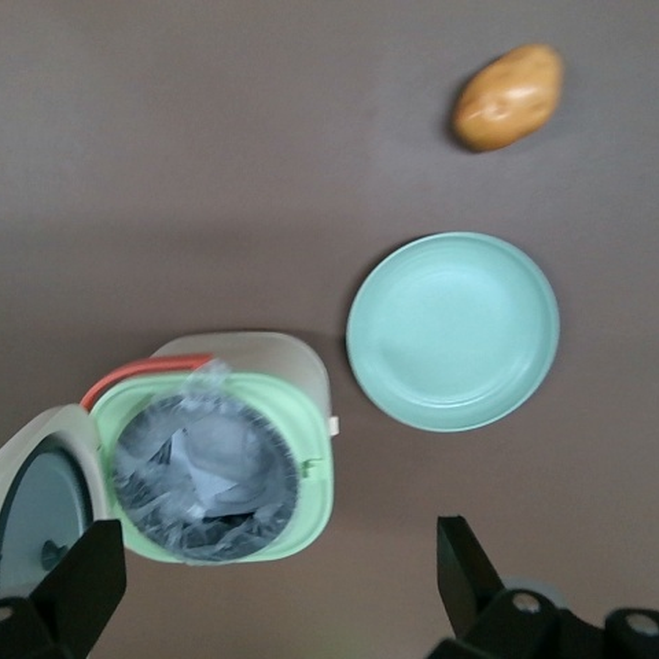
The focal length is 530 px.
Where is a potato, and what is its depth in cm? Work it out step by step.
Location: (507, 98)
Edges: (487, 65), (532, 133)
Apparent size = sqrt((532 - 487)^2 + (133 - 65)^2) = 82 px
Actual size ≈ 6.7 cm
Distance = focal length * actual size / apparent size = 530 * 6.7 / 82 = 43.3 cm
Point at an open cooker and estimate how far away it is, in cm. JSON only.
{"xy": [315, 455], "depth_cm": 38.2}
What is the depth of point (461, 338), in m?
0.532
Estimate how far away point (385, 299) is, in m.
0.520
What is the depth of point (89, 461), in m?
0.377
